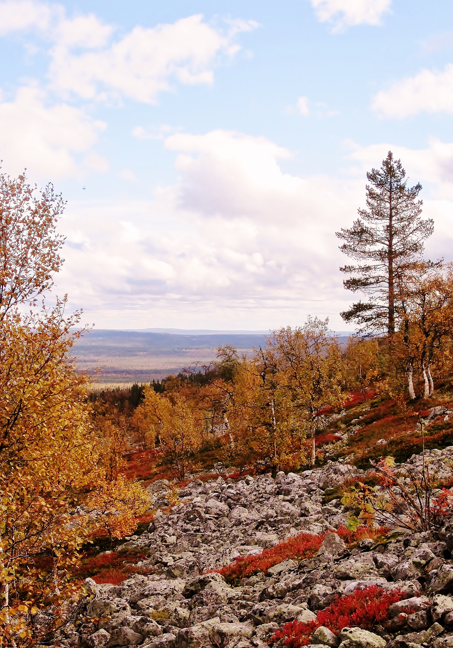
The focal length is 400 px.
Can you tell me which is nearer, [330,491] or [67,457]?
[67,457]

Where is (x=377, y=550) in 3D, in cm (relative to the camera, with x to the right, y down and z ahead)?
(438, 658, 1175)

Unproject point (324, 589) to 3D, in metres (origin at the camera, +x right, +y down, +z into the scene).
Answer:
(2.41, 6.50, 9.92)

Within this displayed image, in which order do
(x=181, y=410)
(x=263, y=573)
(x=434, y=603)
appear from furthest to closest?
(x=181, y=410) → (x=263, y=573) → (x=434, y=603)

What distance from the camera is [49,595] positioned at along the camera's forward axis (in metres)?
14.5

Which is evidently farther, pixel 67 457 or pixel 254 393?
pixel 254 393

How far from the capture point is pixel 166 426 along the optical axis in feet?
145

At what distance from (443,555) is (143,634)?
28.3ft

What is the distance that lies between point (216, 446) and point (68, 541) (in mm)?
49274

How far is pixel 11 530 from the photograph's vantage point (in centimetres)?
1087

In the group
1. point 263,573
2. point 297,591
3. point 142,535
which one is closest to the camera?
point 297,591

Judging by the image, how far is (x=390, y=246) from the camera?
45688 mm

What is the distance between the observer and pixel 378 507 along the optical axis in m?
14.0

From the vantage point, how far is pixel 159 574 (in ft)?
58.8

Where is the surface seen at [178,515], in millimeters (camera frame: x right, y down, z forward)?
(-3303, 13050, 27594)

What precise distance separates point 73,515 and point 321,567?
34698 millimetres

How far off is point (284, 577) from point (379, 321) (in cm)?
3693

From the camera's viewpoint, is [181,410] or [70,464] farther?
[181,410]

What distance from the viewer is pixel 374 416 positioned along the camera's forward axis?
120ft

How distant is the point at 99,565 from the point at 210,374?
107 feet

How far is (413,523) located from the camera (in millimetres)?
11953

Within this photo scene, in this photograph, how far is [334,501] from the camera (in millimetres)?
20859

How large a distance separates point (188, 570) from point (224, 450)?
28.0 meters
